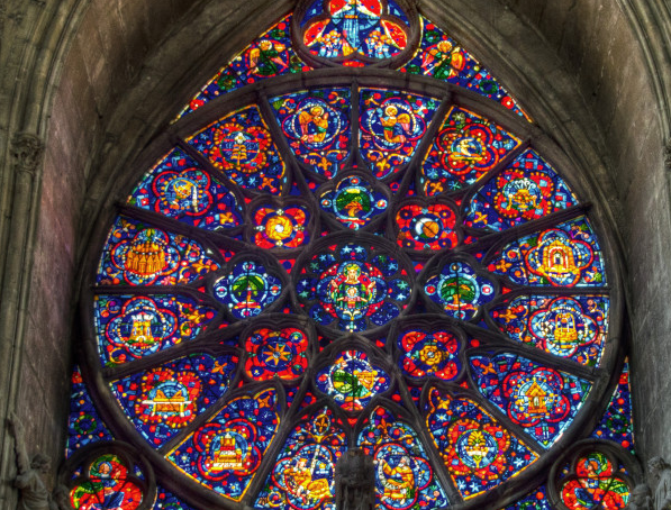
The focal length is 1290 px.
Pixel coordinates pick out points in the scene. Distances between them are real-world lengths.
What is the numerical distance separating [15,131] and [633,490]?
570 centimetres

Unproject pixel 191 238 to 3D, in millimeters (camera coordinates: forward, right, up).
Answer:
(12026, -1335, 151)

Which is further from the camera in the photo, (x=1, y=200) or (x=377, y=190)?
(x=377, y=190)

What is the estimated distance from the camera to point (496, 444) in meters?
11.1

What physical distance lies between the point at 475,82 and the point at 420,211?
158cm

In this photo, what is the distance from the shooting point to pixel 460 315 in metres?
11.7

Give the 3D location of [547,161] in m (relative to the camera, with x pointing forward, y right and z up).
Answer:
(12.51, 2.05, 0.91)

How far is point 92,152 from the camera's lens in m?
12.0

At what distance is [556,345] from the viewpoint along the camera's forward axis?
1155 cm

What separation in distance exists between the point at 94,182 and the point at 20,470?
352 cm

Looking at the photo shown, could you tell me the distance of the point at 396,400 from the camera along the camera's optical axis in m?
11.2

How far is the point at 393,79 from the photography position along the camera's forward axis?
12895 millimetres

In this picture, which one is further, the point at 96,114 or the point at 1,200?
the point at 96,114

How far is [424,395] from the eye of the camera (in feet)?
36.9

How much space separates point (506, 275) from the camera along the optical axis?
11904 millimetres

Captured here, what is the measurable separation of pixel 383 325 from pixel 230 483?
6.46ft

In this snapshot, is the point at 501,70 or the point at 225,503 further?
the point at 501,70

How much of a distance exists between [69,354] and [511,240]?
13.7 ft

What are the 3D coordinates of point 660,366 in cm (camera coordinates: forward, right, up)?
(1040, 261, -90)

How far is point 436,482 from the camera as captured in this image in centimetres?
1088

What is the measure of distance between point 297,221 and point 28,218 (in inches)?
118
